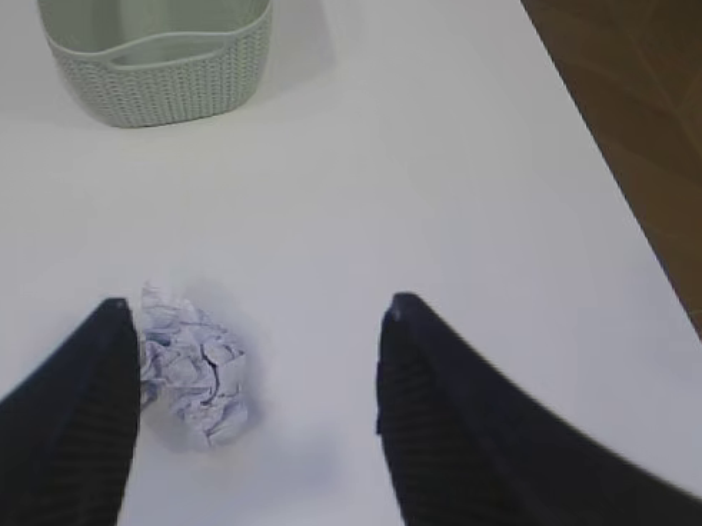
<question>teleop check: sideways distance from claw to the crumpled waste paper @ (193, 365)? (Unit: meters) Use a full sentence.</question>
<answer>The lateral offset of the crumpled waste paper @ (193, 365) from the gripper fingertips is 0.028 metres left.</answer>
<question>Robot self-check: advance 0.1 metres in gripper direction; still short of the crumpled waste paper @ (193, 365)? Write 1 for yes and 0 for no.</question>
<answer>1</answer>
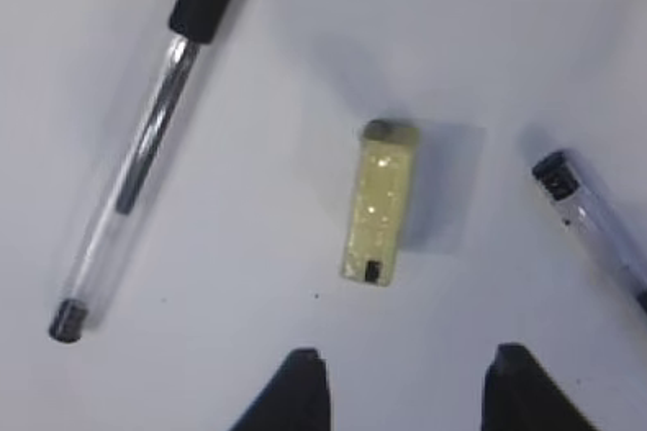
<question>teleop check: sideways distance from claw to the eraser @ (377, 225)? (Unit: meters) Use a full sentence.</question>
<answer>The lateral offset of the eraser @ (377, 225) from the gripper fingertips is 0.004 metres left.</answer>
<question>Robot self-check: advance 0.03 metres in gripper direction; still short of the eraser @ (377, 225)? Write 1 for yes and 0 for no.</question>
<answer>1</answer>
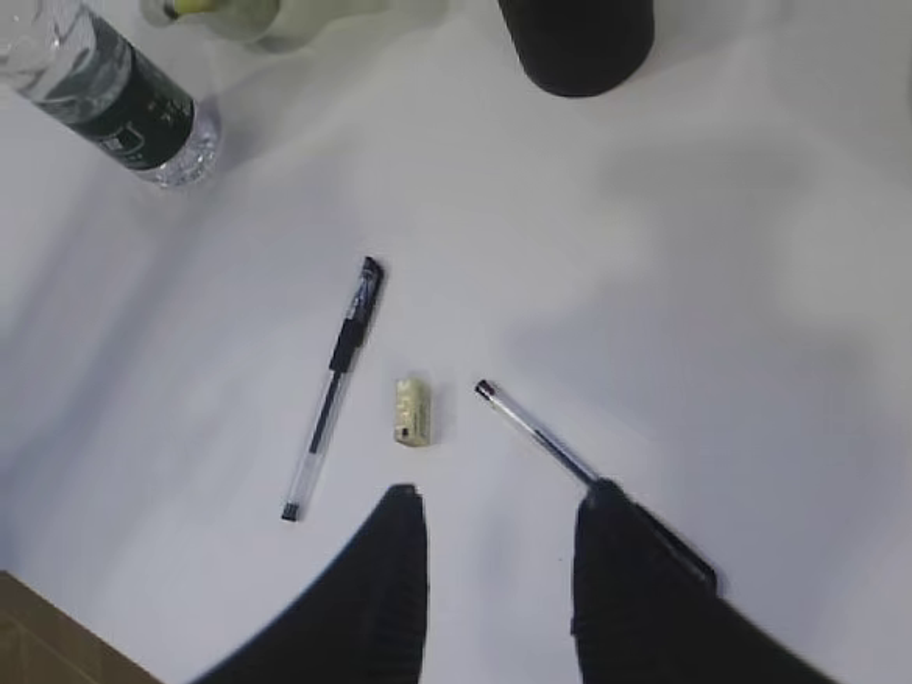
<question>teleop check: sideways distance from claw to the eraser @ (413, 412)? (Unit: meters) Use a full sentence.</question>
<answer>The lateral offset of the eraser @ (413, 412) from the gripper fingertips is 0.037 metres left.</answer>
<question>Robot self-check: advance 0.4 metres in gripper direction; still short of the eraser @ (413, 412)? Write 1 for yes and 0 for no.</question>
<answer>0</answer>
